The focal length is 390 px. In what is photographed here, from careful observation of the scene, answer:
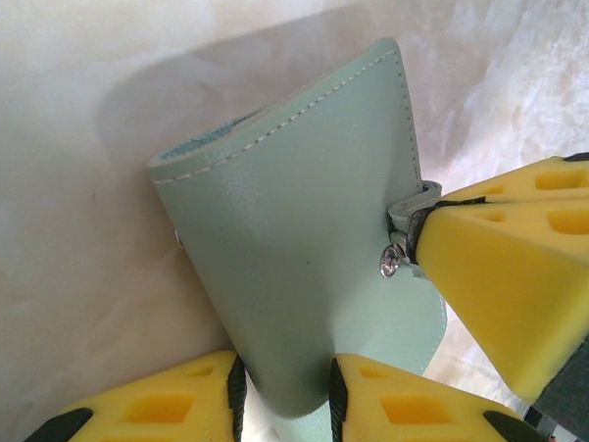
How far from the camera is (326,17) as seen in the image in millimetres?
97

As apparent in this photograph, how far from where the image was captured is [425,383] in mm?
73

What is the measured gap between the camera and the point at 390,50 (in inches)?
3.59

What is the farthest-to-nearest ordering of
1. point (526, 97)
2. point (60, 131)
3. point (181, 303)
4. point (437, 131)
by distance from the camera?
point (526, 97) → point (437, 131) → point (181, 303) → point (60, 131)

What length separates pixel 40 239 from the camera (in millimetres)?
61

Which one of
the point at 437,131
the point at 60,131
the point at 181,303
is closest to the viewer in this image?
the point at 60,131

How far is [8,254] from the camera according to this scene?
0.058 meters

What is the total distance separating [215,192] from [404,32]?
0.299ft

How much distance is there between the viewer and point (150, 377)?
0.243 ft

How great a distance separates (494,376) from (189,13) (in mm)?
265

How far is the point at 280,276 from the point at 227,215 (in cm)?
1.8

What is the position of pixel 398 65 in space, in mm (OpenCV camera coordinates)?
(25, -38, 94)

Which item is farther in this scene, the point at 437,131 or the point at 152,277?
the point at 437,131

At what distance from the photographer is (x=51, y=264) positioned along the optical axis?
63 mm

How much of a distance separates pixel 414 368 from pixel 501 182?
68 millimetres

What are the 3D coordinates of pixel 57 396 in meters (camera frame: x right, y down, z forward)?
(-0.042, 0.031, 0.066)

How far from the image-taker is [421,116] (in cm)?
13.5

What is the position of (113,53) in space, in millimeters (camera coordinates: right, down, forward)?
(-31, -28, 65)

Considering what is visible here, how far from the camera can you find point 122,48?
6.5 cm

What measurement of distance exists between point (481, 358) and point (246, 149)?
0.215m

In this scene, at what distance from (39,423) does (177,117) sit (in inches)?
2.39

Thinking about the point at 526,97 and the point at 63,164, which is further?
the point at 526,97

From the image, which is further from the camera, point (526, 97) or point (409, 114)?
point (526, 97)
